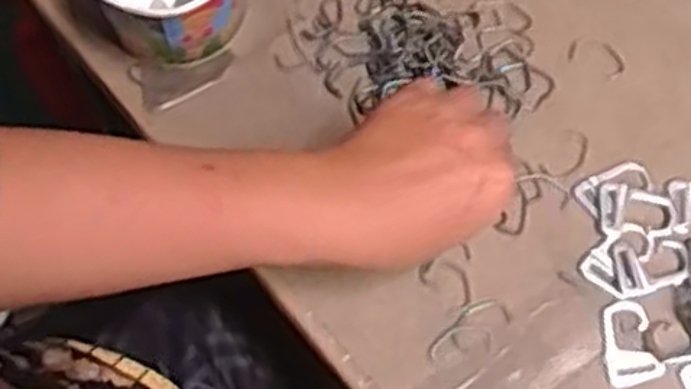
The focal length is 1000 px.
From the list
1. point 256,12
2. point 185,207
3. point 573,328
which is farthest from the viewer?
point 256,12

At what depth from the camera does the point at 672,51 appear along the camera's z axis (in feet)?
1.905

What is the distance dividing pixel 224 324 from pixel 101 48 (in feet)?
0.605

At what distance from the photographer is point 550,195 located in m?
0.546

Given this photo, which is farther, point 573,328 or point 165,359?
point 165,359

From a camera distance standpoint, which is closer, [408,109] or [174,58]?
[408,109]

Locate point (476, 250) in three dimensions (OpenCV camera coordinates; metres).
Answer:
(0.070, 0.030, 0.535)

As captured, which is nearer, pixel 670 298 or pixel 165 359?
pixel 670 298

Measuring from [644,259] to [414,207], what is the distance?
157mm

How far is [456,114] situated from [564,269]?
0.123 metres

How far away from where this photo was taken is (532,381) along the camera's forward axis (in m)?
0.512

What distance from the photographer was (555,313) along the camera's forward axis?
0.526 m

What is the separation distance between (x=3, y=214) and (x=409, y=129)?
0.181m

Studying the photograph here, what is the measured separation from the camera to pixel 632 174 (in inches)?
21.66

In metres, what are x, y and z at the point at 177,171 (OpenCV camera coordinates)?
(-0.074, -0.010, 0.440)

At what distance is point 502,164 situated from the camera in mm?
462

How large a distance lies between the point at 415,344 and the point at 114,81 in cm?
22.5

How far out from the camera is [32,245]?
431mm

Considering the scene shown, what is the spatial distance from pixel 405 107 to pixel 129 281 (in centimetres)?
14.8

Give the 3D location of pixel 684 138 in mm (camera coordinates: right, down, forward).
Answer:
(190, -32, 561)

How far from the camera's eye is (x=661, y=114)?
56.6cm

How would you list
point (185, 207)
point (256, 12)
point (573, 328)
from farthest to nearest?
point (256, 12)
point (573, 328)
point (185, 207)

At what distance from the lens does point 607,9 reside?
58.7 centimetres
